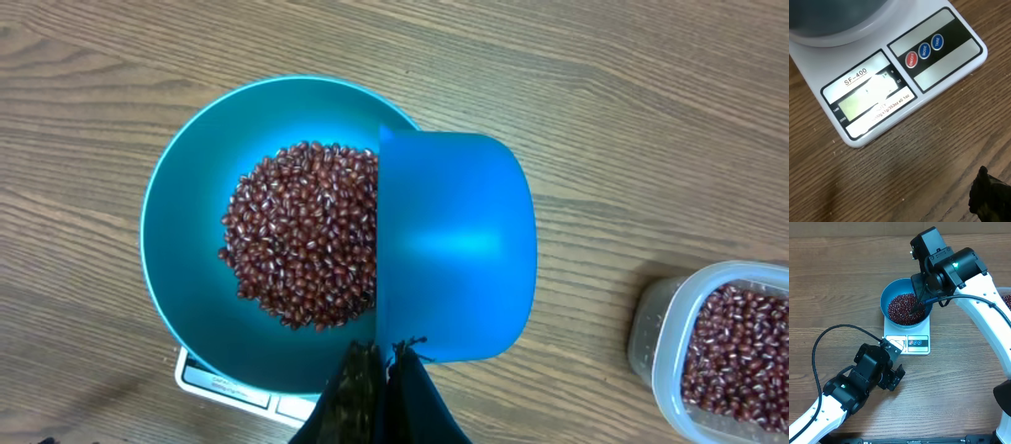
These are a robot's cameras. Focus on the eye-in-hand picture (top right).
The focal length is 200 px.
1. Estimate the distance from the camera to the scale at [870, 92]. (in centimetres) Format: JSON
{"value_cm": 17.6}
2. For the scale at [870, 92], give the up-or-down offset from the gripper's boresight in the wrist image. (in centimetres) Format: JSON Count up as positive.
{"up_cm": 0.9}
